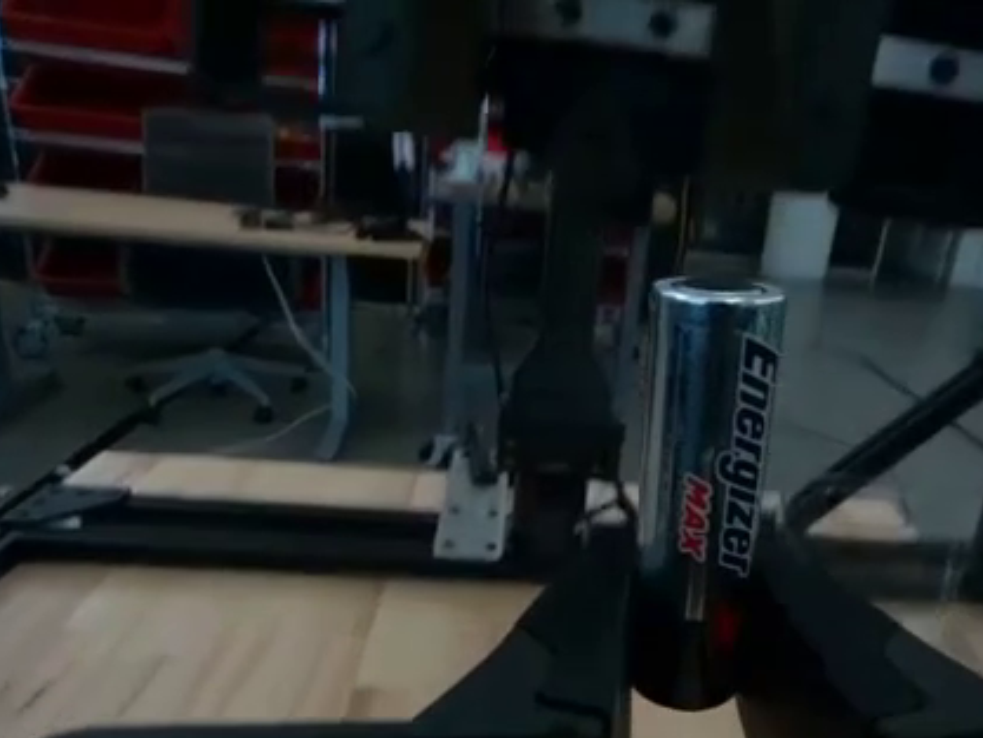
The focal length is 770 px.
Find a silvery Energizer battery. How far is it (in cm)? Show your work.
Location: (720, 314)
Edge pixels: (643, 488), (760, 498)
Apparent size = sqrt((760 - 643)^2 + (498 - 488)^2) = 117 px
True size ≈ 1.3 cm
Depth = focal length * true size / apparent size = 770 * 1.3 / 117 = 8.6 cm
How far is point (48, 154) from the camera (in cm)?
289.6
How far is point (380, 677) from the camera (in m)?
0.458
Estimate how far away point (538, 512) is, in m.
0.562
